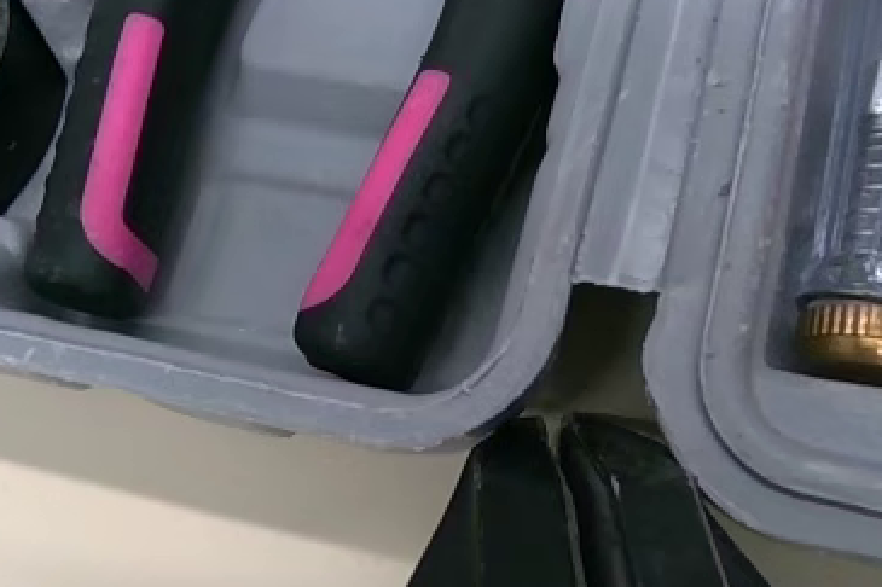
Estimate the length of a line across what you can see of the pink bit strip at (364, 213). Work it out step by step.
Actual span ≈ 2.7 cm
Opposite edges: (318, 304), (438, 73)
Span in pixels = √((438 - 318)² + (304 - 73)²) = 260 px
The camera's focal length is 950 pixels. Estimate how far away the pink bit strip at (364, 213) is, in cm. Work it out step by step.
Distance = focal length · actual span / span in pixels = 950 · 2.7 / 260 = 9.9 cm
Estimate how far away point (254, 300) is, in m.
0.106
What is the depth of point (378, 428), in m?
0.085
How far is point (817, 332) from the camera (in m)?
0.086
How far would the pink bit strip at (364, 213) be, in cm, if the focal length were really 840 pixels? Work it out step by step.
Distance = focal length · actual span / span in pixels = 840 · 2.7 / 260 = 8.7 cm
